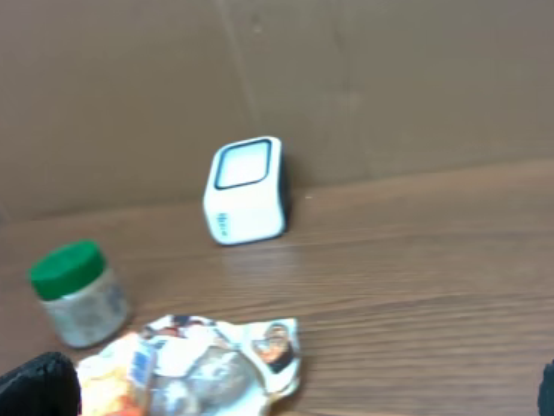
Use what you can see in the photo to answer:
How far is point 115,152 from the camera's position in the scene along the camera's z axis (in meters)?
0.795

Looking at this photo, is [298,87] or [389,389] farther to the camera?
[298,87]

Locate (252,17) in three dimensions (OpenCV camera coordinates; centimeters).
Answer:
(-2.9, -23.7, 59.9)

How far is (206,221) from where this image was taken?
66.9cm

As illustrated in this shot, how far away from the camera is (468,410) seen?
0.938 feet

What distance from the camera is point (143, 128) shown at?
2.459 ft

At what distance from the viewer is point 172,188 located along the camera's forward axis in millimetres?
785

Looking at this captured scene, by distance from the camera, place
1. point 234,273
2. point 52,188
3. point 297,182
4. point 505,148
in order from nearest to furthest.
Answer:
point 234,273 → point 505,148 → point 297,182 → point 52,188

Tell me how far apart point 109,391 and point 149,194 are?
0.524 meters

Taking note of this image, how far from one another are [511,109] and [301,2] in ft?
0.903

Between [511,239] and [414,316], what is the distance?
130mm

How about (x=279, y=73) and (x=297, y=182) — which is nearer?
(x=279, y=73)

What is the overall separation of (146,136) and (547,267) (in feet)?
1.916

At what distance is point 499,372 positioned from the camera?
0.996 ft

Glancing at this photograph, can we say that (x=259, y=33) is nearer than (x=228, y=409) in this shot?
No

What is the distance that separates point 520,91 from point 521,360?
1.095 ft

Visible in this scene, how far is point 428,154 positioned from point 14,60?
652 millimetres

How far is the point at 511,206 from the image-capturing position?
473 mm

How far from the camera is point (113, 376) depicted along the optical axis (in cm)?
32.5

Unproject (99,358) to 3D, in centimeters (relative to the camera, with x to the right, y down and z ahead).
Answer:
(-12.6, 10.7, 35.6)

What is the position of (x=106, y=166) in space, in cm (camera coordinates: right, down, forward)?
(-27.9, -6.9, 81.8)

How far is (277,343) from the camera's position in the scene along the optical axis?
35.6 centimetres

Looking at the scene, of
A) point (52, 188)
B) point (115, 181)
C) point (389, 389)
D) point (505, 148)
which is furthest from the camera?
point (52, 188)
